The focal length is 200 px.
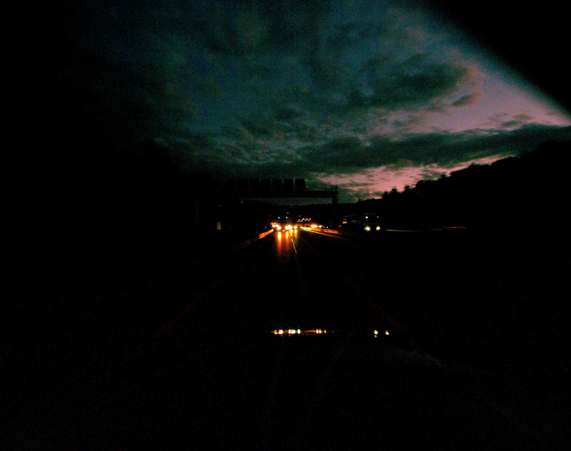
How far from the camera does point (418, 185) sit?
200 feet

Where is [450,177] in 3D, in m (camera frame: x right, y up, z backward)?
(40.17, 12.24, -49.12)

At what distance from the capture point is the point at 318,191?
101 ft

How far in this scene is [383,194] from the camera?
3006 inches

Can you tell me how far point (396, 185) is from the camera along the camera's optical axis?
68.9 meters

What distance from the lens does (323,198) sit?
31183 mm

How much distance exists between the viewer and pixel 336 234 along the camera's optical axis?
2190cm

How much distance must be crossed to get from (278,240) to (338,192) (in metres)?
14.6

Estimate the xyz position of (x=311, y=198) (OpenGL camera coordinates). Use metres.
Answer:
(3.80, 4.47, -30.96)

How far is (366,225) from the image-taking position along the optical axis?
1542 inches

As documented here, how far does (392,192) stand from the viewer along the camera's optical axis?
69.6 m

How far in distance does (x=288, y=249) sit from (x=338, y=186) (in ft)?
68.4

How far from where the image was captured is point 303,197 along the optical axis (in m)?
31.3

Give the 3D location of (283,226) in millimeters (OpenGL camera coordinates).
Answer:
(-761, 311, -48285)
